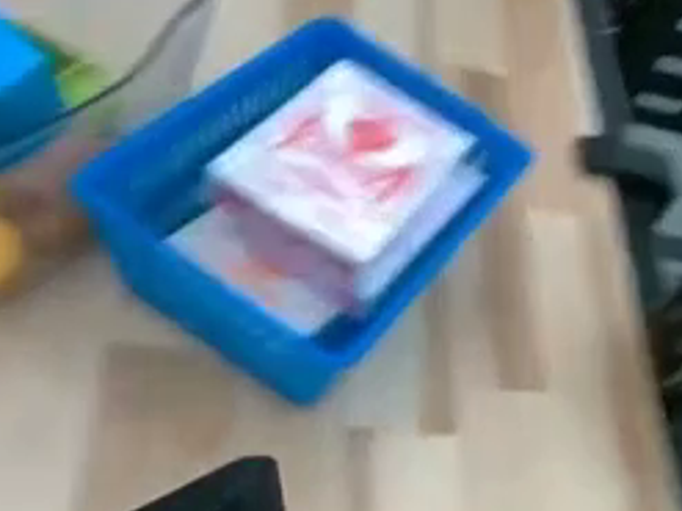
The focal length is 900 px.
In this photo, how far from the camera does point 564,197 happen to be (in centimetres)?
46.5

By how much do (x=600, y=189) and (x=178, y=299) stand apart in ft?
0.798

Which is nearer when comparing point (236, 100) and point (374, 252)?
point (374, 252)

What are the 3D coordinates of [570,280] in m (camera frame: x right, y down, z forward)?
(0.111, 0.011, 0.426)

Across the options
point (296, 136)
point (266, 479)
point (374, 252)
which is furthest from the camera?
point (296, 136)

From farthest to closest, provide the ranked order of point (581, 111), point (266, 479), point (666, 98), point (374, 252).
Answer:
point (666, 98)
point (581, 111)
point (374, 252)
point (266, 479)

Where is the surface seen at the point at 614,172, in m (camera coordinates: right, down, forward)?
(0.149, -0.046, 0.478)

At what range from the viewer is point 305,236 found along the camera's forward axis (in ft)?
1.100

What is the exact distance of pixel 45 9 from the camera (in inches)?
18.40

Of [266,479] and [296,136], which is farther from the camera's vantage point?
[296,136]

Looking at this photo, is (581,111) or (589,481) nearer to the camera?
(589,481)

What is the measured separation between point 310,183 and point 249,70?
65 millimetres

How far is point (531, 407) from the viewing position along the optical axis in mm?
372

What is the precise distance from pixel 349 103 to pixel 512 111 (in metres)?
0.151

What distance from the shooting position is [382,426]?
353mm

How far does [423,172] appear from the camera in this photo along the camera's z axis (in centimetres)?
36.3

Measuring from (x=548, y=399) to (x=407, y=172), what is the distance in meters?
0.114

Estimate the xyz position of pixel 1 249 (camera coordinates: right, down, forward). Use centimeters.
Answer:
(-11.2, 0.0, 33.5)

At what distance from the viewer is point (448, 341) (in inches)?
15.26

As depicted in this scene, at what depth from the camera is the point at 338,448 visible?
1.125ft

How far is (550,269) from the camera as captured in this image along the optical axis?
0.427m

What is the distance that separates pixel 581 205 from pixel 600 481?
16.3 centimetres

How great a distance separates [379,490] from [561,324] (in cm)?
12.6
